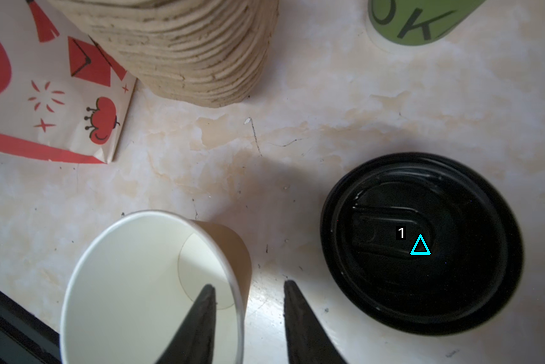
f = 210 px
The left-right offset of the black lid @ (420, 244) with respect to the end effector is 4.3 inches to the right.
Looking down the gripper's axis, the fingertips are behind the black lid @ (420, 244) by 1.7 inches.
